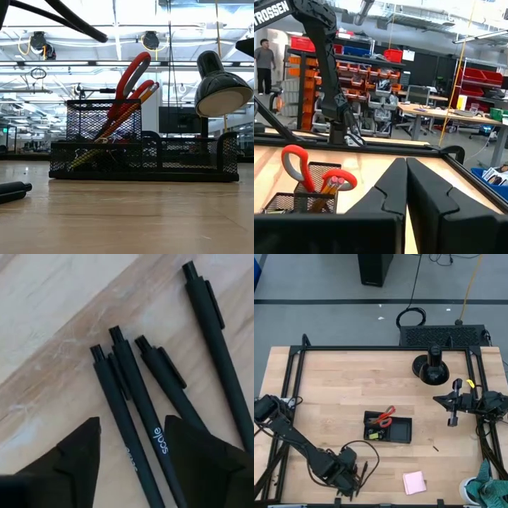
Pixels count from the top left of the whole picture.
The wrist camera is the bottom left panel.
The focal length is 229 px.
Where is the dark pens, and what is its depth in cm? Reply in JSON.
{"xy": [164, 374], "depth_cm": 13.7}
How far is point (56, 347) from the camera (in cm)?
13.3
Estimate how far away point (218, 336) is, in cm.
13.3
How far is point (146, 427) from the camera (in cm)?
14.3
